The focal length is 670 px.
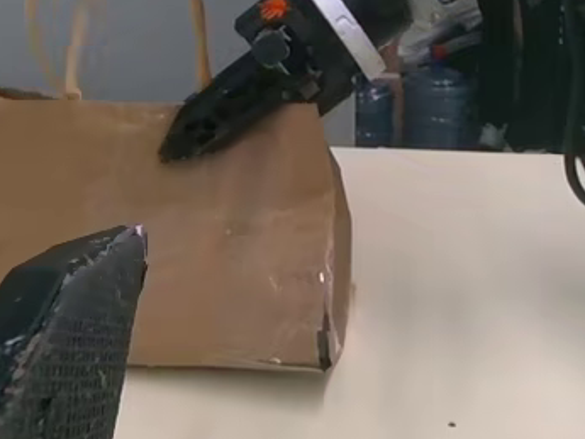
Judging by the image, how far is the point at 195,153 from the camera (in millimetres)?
305

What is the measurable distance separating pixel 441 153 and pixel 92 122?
13.77 inches

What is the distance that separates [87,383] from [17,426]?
0.68 inches

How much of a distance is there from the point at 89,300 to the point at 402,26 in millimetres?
252

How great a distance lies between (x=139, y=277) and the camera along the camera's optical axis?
10.3cm

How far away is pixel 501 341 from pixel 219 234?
6.25 inches

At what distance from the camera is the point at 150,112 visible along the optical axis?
0.999ft

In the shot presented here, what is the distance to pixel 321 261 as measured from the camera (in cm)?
30.4

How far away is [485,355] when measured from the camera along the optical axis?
1.119 ft

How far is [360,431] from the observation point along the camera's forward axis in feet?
0.981

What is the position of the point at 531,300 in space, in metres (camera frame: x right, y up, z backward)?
(0.139, -0.047, -0.383)

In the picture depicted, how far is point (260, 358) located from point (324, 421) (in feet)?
0.134

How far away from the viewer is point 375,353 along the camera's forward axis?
1.134 feet

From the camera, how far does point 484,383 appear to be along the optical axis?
0.323m

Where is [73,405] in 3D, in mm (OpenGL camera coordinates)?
(-24, -21, -76)

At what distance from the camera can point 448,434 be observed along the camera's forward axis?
11.57 inches

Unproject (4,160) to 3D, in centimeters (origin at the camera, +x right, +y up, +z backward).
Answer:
(-13.5, 2.8, -31.9)

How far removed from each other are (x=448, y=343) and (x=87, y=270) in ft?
0.975
